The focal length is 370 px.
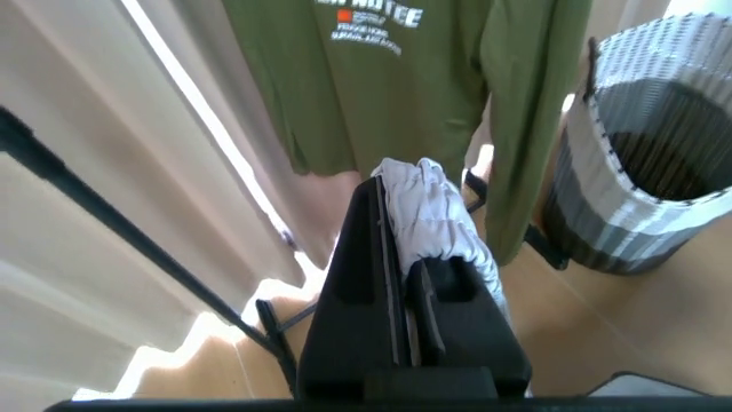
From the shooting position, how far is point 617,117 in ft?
3.187

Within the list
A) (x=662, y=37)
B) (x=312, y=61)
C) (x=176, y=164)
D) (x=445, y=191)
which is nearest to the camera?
(x=445, y=191)

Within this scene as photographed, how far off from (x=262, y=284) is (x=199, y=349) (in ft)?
0.802

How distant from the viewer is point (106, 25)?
0.460 metres

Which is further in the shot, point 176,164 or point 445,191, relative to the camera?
point 176,164

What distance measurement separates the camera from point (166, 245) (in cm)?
74.8

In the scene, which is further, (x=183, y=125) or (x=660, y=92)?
(x=660, y=92)

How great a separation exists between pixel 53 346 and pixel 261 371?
1.496ft

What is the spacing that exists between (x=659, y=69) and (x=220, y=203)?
41.38 inches

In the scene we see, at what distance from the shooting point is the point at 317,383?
6.8 centimetres

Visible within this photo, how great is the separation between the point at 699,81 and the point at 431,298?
1.112m

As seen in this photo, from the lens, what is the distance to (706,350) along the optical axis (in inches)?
32.38

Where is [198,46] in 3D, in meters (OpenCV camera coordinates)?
(-0.221, -0.216, 0.513)

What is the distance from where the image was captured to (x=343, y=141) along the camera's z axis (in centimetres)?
64.5

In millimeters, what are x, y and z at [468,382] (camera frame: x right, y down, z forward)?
(18, 30, 62)

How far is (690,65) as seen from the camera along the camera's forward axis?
0.852m

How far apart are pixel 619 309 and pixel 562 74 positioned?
2.524 ft

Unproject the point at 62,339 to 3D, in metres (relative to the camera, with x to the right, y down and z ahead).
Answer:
(-0.645, 0.293, 0.809)

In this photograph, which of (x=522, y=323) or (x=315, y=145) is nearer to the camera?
(x=315, y=145)

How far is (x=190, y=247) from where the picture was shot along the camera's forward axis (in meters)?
0.806

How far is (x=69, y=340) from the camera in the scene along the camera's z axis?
0.823m

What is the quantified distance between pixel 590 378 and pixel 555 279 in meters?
0.235

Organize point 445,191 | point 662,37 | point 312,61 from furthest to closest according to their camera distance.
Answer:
point 662,37 > point 312,61 > point 445,191
